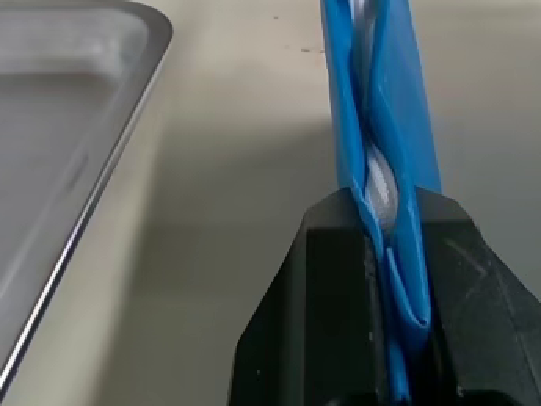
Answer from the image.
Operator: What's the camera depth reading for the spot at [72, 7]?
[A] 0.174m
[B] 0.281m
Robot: B
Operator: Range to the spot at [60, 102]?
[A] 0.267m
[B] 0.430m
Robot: A
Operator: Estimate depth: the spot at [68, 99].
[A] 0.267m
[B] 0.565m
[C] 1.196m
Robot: A
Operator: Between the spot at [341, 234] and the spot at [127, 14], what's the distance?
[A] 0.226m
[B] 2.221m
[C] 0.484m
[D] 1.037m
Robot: A
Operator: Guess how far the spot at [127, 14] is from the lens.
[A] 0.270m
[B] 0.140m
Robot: A
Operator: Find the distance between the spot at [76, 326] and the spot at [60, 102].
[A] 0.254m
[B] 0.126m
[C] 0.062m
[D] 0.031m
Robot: B
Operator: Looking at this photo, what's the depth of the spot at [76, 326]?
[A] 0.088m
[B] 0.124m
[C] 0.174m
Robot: C
